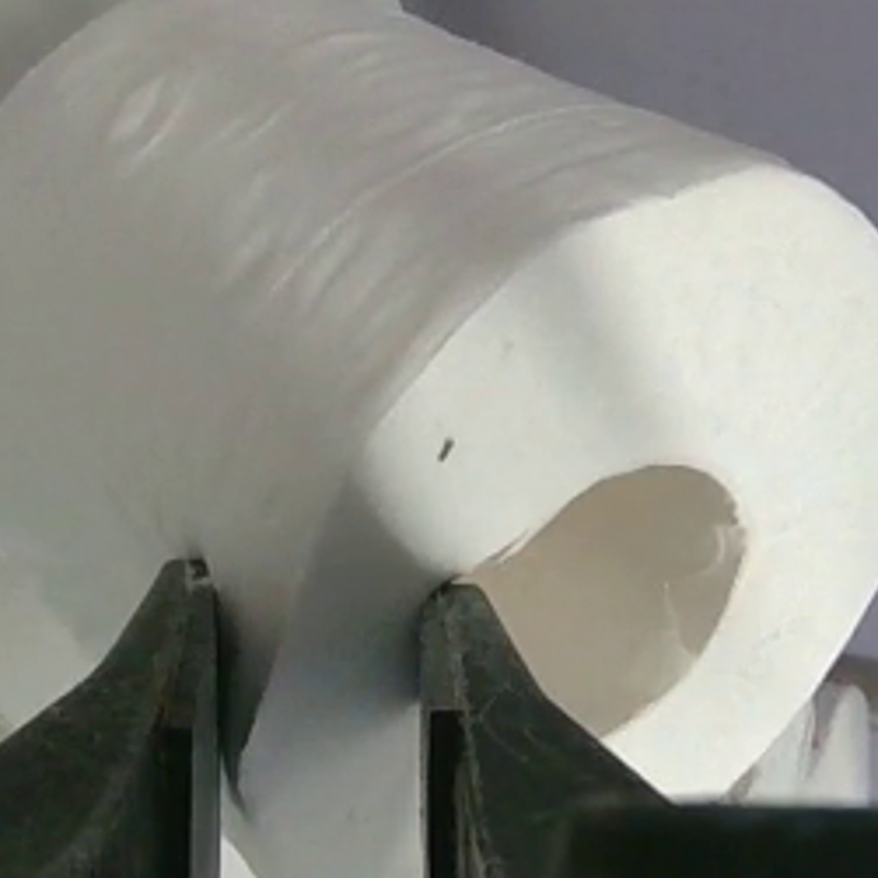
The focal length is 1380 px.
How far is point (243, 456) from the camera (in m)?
0.139
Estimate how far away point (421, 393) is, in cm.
12.6
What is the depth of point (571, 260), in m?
0.127
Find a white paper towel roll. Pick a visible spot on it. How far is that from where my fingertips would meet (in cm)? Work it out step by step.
Where the fingertips would meet: pixel (372, 590), depth ≈ 14.9 cm
White paper towel roll: pixel (292, 288), depth ≈ 14.2 cm
Forward = object depth - fingertip depth = 14.2 - 14.9 = -0.7 cm
Right of the fingertips ≈ -0.8 cm
Down from the fingertips ≈ -3.2 cm
Straight-line distance = sqrt(forward^2 + right^2 + down^2) = sqrt((-0.7)^2 + (-0.8)^2 + (-3.2)^2) = 3.4 cm
